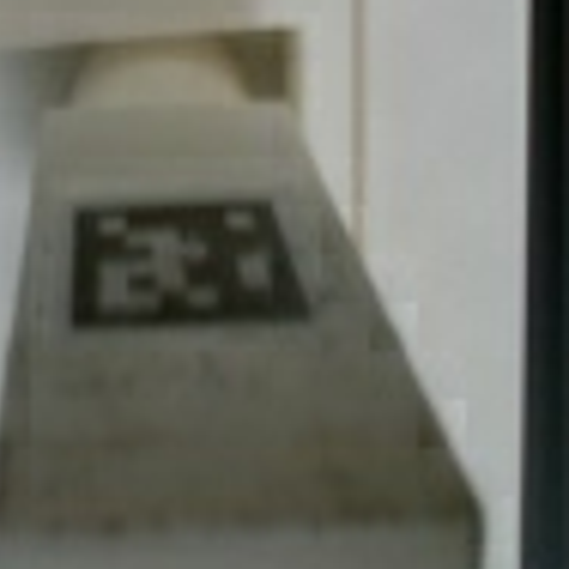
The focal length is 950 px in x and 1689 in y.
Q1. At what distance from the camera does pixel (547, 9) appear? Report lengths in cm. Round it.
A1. 15

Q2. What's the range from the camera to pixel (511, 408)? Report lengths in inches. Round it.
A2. 5

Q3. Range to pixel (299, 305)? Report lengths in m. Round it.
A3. 0.08

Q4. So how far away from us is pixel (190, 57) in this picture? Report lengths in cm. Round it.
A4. 12

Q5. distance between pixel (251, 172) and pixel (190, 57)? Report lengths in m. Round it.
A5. 0.03

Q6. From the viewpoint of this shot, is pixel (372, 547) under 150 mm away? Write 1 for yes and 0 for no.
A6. 1

